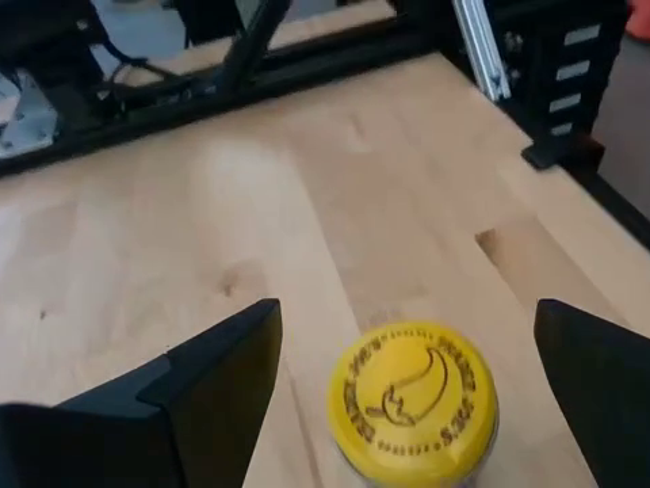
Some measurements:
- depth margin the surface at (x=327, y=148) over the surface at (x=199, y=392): 0.313 meters
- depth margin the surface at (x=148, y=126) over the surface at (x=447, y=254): 0.164 meters
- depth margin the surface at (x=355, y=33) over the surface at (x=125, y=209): 0.102 meters
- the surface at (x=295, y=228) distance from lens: 0.323 meters
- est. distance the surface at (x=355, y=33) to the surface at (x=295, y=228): 0.277 meters
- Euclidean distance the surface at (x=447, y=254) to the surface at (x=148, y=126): 0.322 meters
